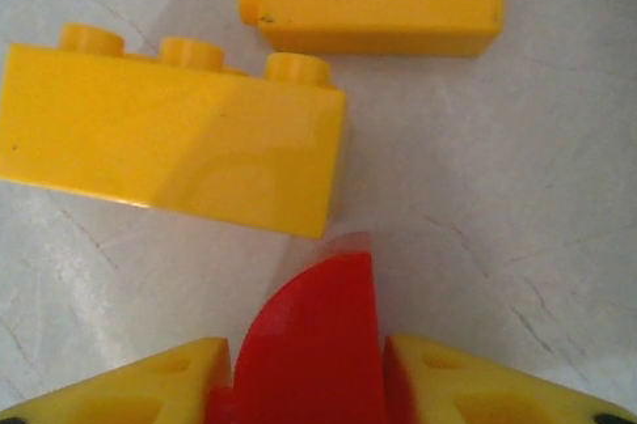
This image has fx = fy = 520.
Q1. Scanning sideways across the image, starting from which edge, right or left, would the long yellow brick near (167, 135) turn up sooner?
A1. left

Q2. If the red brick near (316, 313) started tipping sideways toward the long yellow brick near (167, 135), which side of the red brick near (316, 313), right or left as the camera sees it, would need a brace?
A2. left

